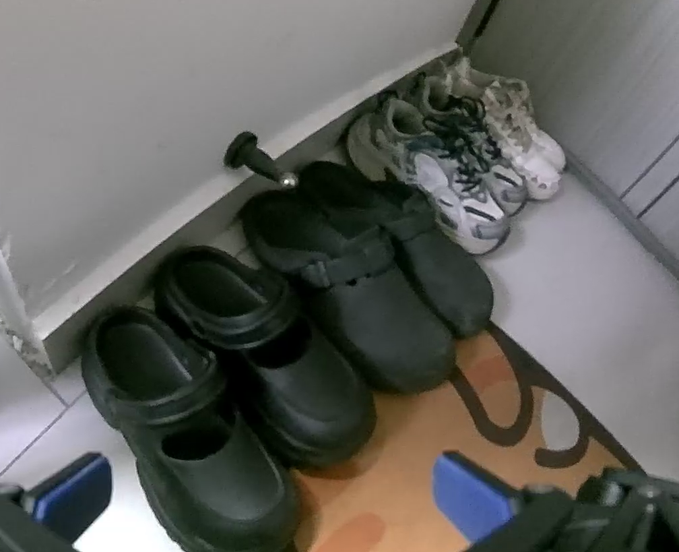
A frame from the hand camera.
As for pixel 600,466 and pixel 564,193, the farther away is pixel 564,193.
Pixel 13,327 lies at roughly 39.3 cm from the camera.
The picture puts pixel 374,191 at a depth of 61.3 cm.
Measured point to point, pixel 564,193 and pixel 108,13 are 85.7 cm apart.
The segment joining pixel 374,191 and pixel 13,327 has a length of 43.9 cm.
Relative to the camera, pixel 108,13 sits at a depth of 23.1 cm.
